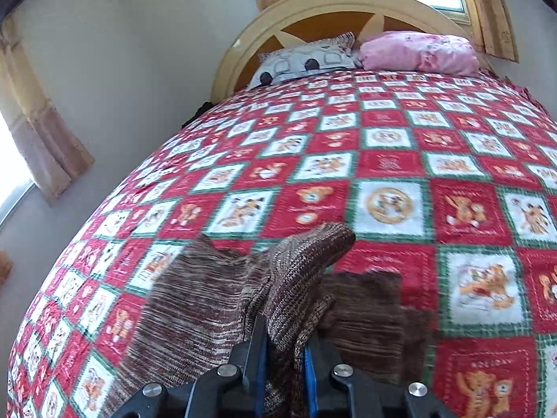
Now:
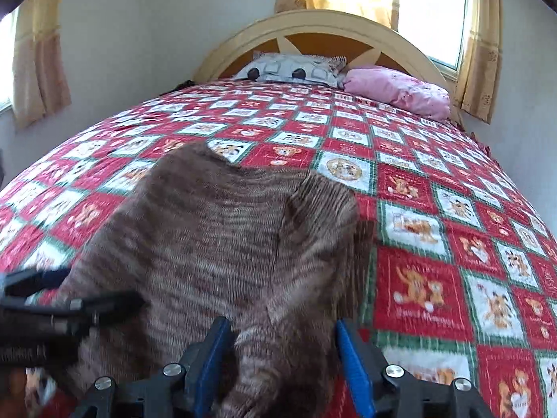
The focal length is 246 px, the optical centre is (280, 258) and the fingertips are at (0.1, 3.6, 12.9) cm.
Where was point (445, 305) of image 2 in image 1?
[509, 415]
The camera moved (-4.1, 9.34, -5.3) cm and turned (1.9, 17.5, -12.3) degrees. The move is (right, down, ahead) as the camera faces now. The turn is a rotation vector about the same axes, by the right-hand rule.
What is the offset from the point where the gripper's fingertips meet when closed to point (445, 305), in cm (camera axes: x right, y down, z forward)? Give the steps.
In image 1: (509, 415)
Lens distortion: too large to triangulate
Depth by eye ≈ 16.6 cm
Right of the camera ≈ 13.5 cm
Down from the camera ≈ 3.9 cm
From the fingertips = (right, down, depth) - fingertips = (13.5, 3.9, 16.6) - (0.1, 3.6, 12.9) = (13.4, 0.3, 3.7) cm
Is that point where the fingertips would close? no
